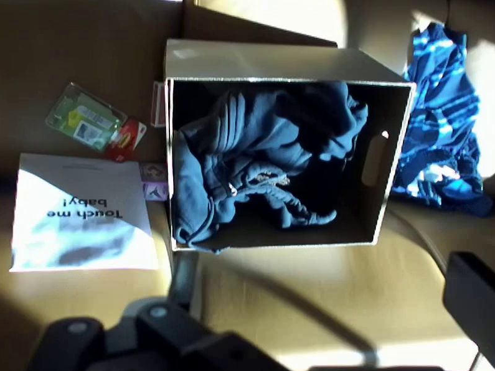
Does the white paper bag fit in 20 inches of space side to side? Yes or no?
Yes.
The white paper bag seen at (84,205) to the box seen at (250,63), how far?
About 15.6 inches.
